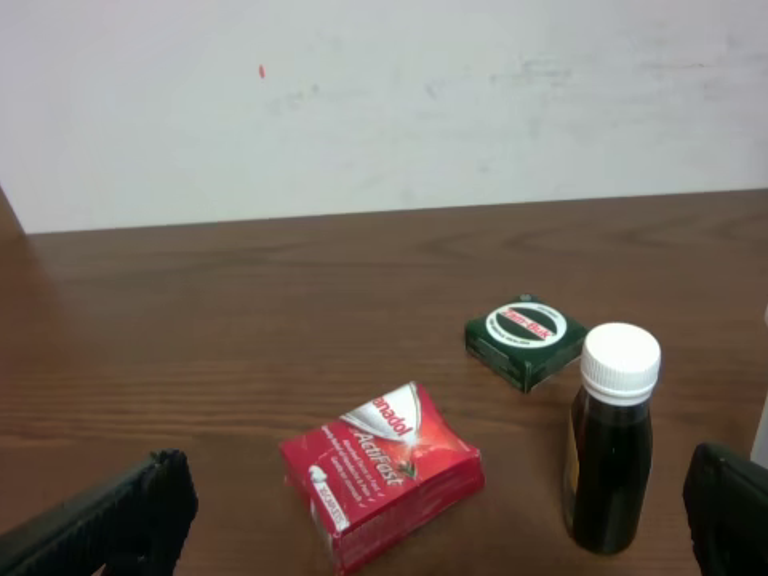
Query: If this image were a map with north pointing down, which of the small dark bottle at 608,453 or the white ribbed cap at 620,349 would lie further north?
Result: The small dark bottle
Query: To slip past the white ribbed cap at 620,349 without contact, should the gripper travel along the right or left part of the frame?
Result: Left
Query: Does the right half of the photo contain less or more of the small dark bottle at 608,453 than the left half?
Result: More
